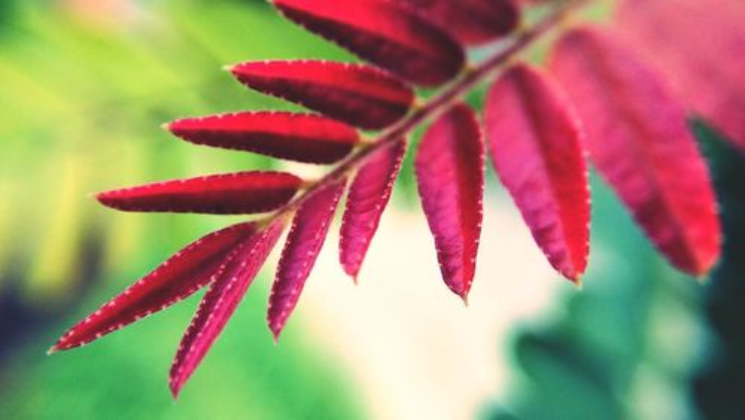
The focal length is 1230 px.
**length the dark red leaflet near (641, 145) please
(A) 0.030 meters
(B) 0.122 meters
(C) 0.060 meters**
A

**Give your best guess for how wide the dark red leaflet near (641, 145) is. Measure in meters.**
0.011 meters.

